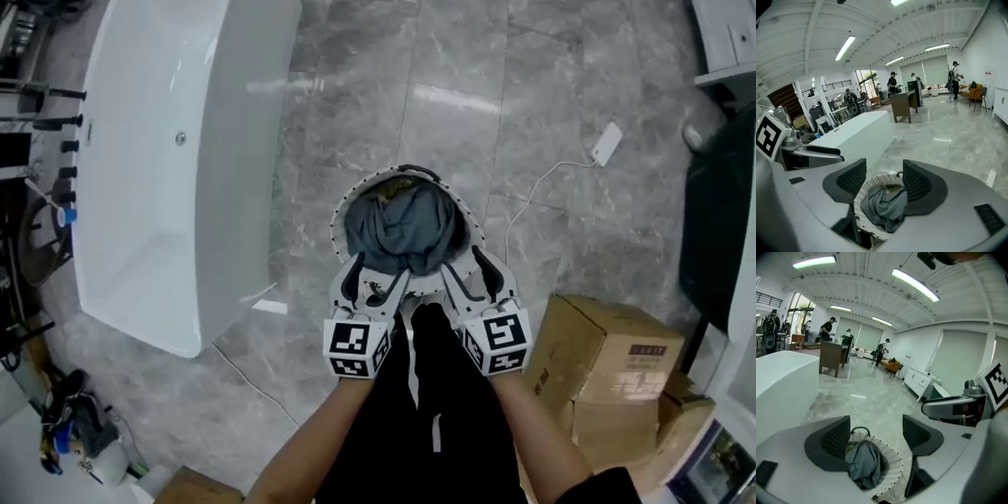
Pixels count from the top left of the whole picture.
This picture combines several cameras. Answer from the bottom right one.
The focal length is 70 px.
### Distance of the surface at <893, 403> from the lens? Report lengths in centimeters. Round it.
150cm.

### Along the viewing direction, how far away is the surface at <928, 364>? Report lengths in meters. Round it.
2.50m.

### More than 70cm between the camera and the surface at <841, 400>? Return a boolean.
True

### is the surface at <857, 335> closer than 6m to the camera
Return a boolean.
True

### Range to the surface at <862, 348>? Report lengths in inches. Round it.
199in.

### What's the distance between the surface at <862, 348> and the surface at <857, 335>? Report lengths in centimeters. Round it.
98cm.

